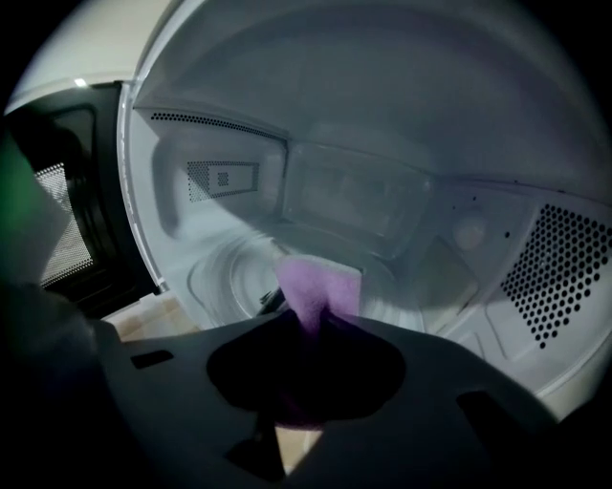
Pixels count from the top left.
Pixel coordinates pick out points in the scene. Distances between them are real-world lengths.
* **Distance (point column 276, row 142, point column 246, row 205):** 14.0 centimetres
* **depth at point column 266, row 172:** 28.0 centimetres
* **point column 246, row 205 range from camera:** 27.1 centimetres
* **more distant of point column 270, row 210 / point column 226, row 148:** point column 270, row 210
* **Euclidean distance point column 270, row 210 to point column 199, row 245:** 17.8 centimetres
